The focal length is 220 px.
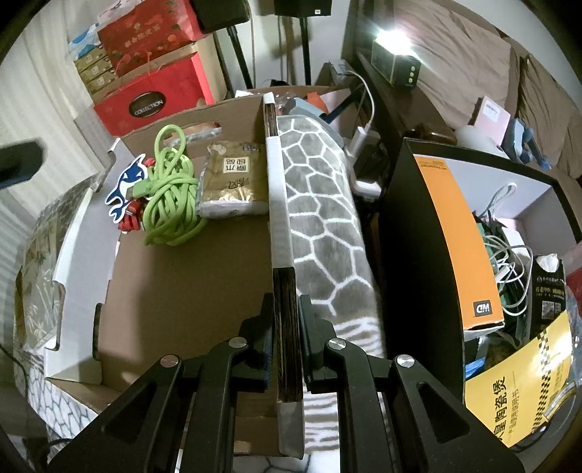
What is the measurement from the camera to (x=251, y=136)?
211 millimetres

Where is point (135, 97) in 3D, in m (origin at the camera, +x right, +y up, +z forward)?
(-0.387, 0.373, 0.391)

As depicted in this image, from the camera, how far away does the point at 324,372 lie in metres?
0.068

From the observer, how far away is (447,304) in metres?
0.092

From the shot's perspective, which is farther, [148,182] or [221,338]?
[148,182]

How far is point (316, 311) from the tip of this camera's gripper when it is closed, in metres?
0.025

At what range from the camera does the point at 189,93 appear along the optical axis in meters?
0.437

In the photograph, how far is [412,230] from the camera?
5.71 inches

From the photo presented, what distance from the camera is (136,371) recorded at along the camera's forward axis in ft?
0.404

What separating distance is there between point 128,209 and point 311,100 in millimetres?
561

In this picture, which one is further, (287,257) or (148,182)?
(148,182)

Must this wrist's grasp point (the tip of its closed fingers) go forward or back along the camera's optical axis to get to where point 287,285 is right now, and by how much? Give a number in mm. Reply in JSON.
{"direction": "back", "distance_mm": 34}

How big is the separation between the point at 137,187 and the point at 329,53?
0.969 metres

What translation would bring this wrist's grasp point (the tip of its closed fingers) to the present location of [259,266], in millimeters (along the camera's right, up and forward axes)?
(-19, 19, 27)

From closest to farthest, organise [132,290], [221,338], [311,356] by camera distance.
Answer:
[311,356] < [221,338] < [132,290]

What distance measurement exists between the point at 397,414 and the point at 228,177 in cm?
17.3

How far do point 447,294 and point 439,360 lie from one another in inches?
1.50

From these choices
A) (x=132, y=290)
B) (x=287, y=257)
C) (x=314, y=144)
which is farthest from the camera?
(x=314, y=144)

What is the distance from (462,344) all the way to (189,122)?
0.888ft

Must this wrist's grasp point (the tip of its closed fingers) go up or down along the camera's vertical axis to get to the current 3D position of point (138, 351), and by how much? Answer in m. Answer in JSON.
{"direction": "down", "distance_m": 0.049}

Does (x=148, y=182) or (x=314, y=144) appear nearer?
(x=148, y=182)

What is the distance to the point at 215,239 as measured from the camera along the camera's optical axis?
0.170 m

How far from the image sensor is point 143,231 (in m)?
0.183

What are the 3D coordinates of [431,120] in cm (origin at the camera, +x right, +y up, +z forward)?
(24.8, 20.5, 27.9)

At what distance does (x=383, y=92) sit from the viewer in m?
0.342

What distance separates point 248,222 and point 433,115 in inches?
14.84

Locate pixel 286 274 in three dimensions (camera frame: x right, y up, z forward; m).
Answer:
(0.001, -0.014, 0.096)
